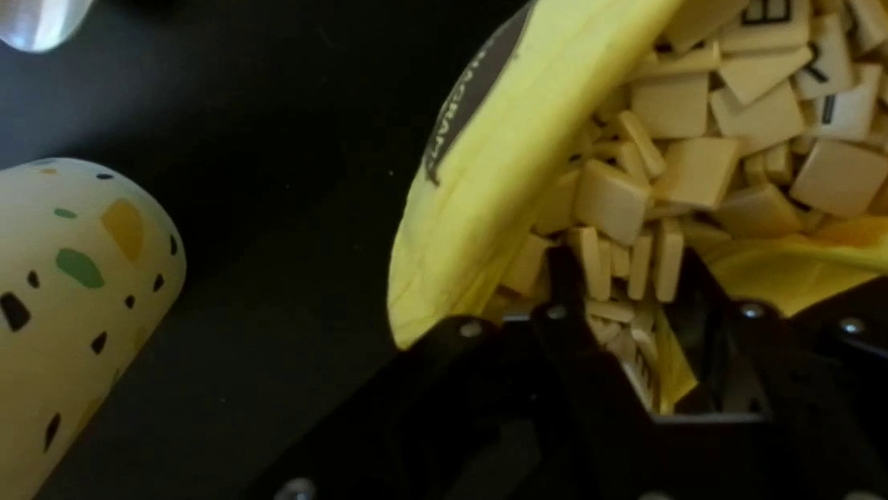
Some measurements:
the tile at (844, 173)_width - 2 cm.
